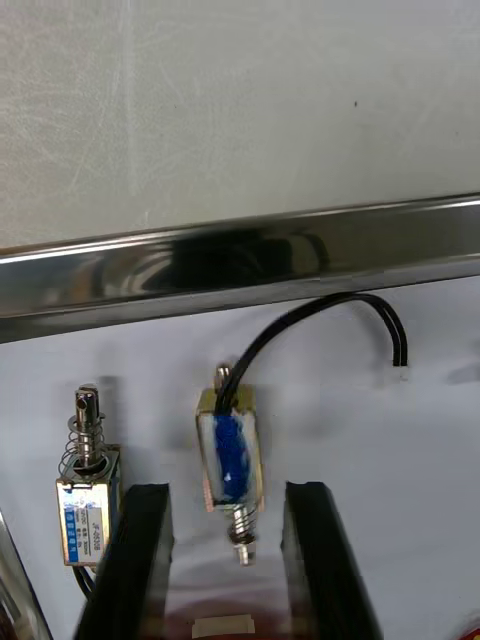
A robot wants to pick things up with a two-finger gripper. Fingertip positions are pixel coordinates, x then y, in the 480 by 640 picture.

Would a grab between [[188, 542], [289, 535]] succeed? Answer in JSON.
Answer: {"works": false, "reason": "slips"}

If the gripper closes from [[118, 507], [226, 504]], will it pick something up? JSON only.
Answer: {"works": false, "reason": "finger_hits_object"}

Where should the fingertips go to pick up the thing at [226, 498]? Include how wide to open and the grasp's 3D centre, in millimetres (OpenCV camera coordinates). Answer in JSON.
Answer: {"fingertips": [[165, 468], [294, 452]], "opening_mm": 38, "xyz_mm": [0, 44, 114]}

